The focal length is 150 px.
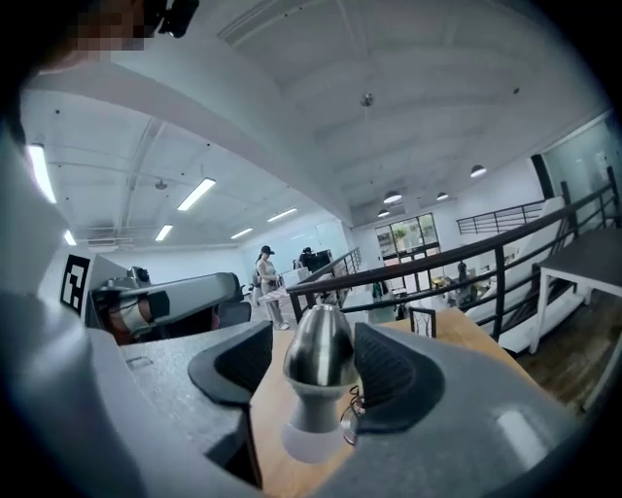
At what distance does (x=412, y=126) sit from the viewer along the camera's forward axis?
8.294 ft

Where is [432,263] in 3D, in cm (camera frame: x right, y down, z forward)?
(72.0, 9.0, 73.8)

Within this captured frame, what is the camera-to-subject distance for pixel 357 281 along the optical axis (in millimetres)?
912

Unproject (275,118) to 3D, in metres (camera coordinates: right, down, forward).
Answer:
(-0.421, -1.450, 1.295)

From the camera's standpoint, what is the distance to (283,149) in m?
1.335

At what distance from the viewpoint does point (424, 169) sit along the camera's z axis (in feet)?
14.611

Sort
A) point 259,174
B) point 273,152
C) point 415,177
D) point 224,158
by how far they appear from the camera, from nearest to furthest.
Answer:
point 273,152, point 224,158, point 259,174, point 415,177

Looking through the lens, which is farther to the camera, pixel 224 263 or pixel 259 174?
pixel 224 263

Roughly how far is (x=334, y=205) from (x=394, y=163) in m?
2.821

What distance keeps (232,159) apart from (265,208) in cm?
283.1

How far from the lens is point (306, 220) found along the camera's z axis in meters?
5.523

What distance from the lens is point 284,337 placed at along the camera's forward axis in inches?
33.20

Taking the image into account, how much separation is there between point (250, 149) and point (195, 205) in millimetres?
4037

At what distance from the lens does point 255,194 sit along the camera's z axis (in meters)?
4.242

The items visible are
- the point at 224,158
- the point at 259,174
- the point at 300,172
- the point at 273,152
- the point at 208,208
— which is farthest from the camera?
the point at 208,208

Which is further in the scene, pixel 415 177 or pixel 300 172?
pixel 415 177

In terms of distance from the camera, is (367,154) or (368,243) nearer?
(367,154)

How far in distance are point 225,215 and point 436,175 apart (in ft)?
29.055

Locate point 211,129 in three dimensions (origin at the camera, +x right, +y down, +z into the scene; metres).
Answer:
(-0.647, -0.751, 0.668)

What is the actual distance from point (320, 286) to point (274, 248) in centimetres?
498.2

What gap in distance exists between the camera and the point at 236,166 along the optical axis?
112.87 inches

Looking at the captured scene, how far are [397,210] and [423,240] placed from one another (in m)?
1.839

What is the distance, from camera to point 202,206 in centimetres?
382.4
